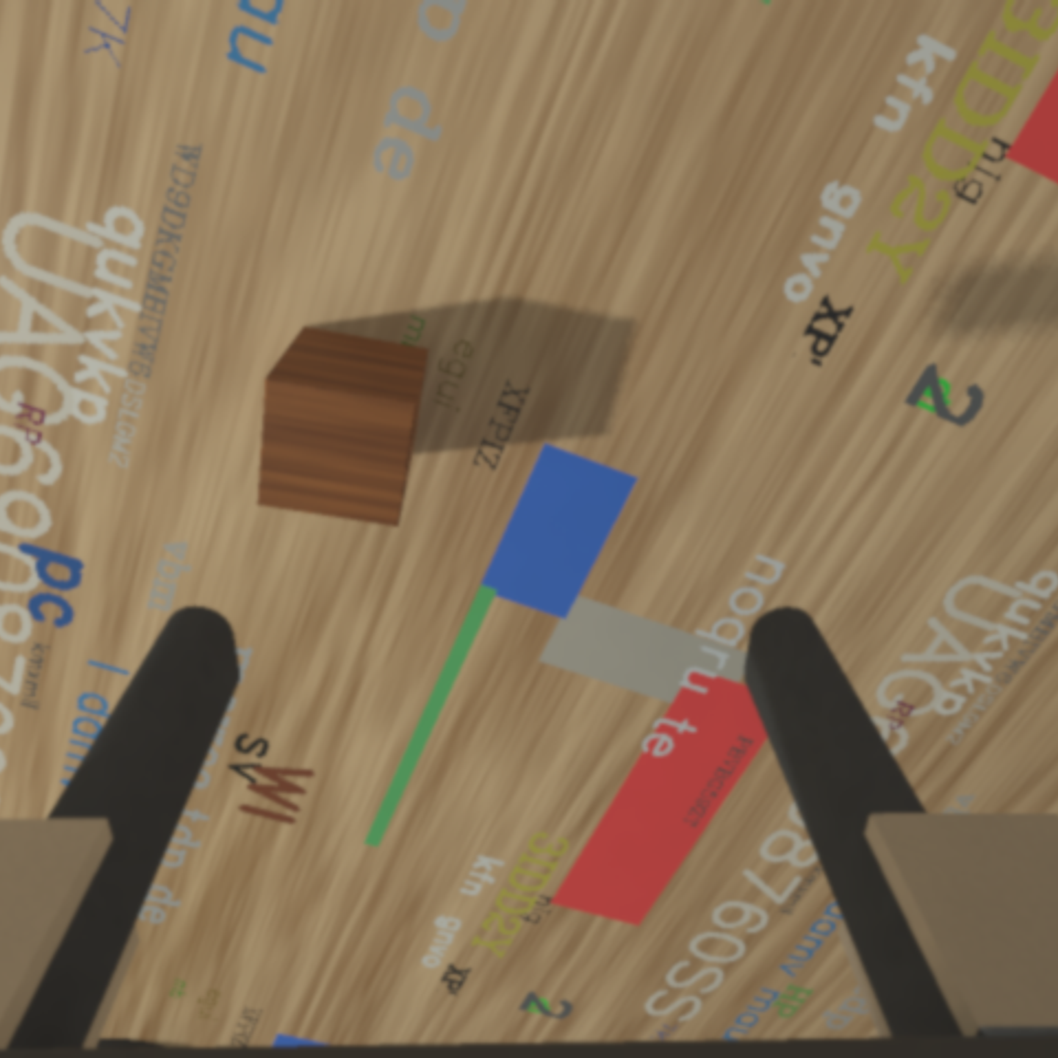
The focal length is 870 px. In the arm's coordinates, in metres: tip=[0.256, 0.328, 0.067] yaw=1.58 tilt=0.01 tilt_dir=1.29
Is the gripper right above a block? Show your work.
Block: at (340, 426)
Where the gripper would land: (490, 382)
Error right in the picture ≈ -0.035 m
Error up in the picture ≈ 0.004 m
Picture right, in the arm's axes = (cos(yaw), sin(yaw)) = (cos(1.58), sin(1.58)) = (-0.009, 1.000)
Picture up, in the arm's axes = (-sin(yaw), cos(yaw)) = (-1.000, -0.009)
Move = error right × picture right + error up × picture up = -0.035 × (-0.009, 1.000) + 0.004 × (-1.000, -0.009) = (-0.004, -0.035) m
New position = tip + move = (0.256, 0.328) + (-0.004, -0.035) = (0.252, 0.293) m
Distance to move = √((-0.004)² + (-0.035)²) = 0.035 m
Lined up (within 0.02 m)? 0.035 ≥ 0.02, so no
